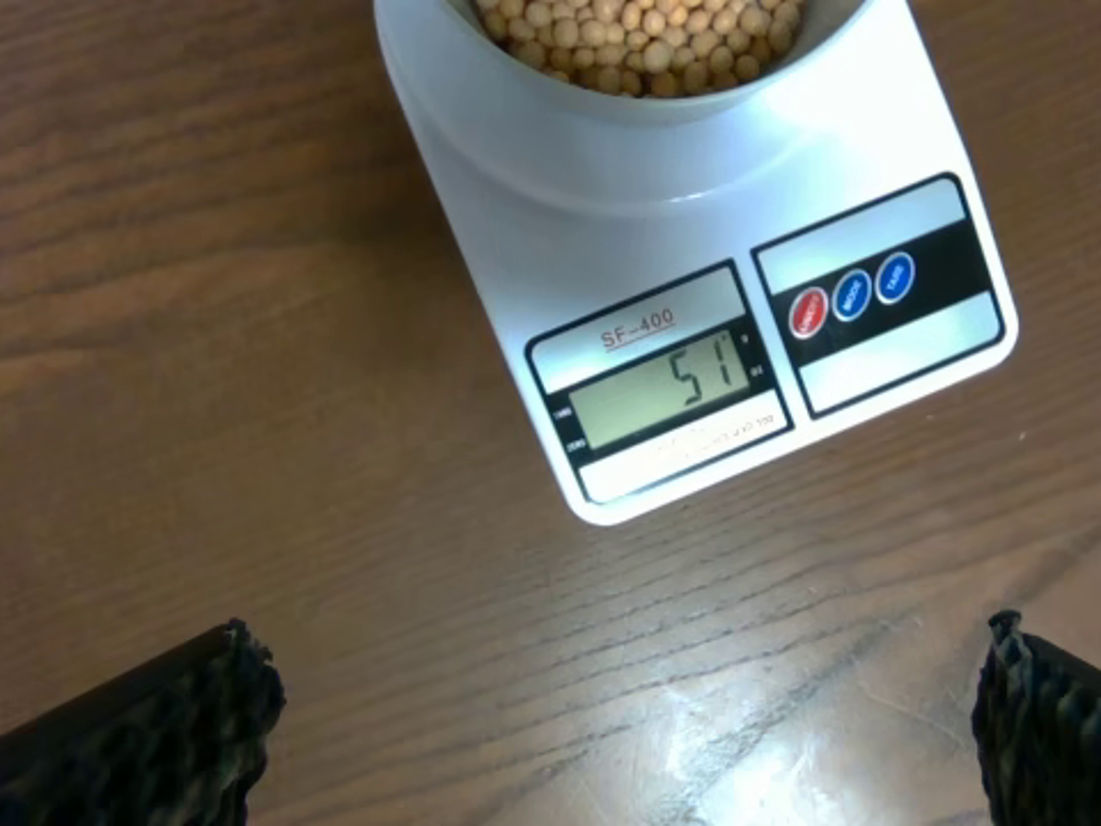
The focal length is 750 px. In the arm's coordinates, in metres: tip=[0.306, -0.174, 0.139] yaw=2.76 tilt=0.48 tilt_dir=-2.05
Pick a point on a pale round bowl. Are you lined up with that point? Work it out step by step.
Pale round bowl: pixel (647, 49)
Going straight down, the gripper lands at: (601, 528)
Offset right in the image ≈ 0.010 m
Offset up in the image ≈ 0.129 m
Image right, in the arm's axes = (cos(yaw), sin(yaw)) = (cos(2.76), sin(2.76)) = (-0.928, 0.372)
Image up, in the arm's axes = (-sin(yaw), cos(yaw)) = (-0.372, -0.928)
Move = offset right × image right + offset up × image up = 0.010 × (-0.928, 0.372) + 0.129 × (-0.372, -0.928) = (-0.057, -0.116) m
New position = tip + move = (0.306, -0.174) + (-0.057, -0.116) = (0.249, -0.290) m
Distance to move = √((-0.057)² + (-0.116)²) = 0.129 m
Lined up (within 0.02 m)? 0.129 ≥ 0.02, so no
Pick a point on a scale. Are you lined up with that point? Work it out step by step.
Scale: pixel (877, 363)
Going straight down, the gripper lands at: (601, 528)
Offset right in the image ≈ 0.083 m
Offset up in the image ≈ 0.053 m
Image right, in the arm's axes = (cos(yaw), sin(yaw)) = (cos(2.76), sin(2.76)) = (-0.928, 0.372)
Image up, in the arm's axes = (-sin(yaw), cos(yaw)) = (-0.372, -0.928)
Move = offset right × image right + offset up × image up = 0.083 × (-0.928, 0.372) + 0.053 × (-0.372, -0.928) = (-0.097, -0.018) m
New position = tip + move = (0.306, -0.174) + (-0.097, -0.018) = (0.209, -0.192) m
Distance to move = √((-0.097)² + (-0.018)²) = 0.099 m
Lined up (within 0.02 m)? 0.099 ≥ 0.02, so no
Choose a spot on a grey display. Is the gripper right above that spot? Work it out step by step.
Grey display: pixel (666, 393)
Going straight down, the gripper lands at: (601, 528)
Offset right in the image ≈ 0.018 m
Offset up in the image ≈ 0.043 m
Image right, in the arm's axes = (cos(yaw), sin(yaw)) = (cos(2.76), sin(2.76)) = (-0.928, 0.372)
Image up, in the arm's axes = (-sin(yaw), cos(yaw)) = (-0.372, -0.928)
Move = offset right × image right + offset up × image up = 0.018 × (-0.928, 0.372) + 0.043 × (-0.372, -0.928) = (-0.033, -0.033) m
New position = tip + move = (0.306, -0.174) + (-0.033, -0.033) = (0.273, -0.207) m
Distance to move = √((-0.033)² + (-0.033)²) = 0.047 m
Lined up (within 0.02 m)? 0.047 ≥ 0.02, so no
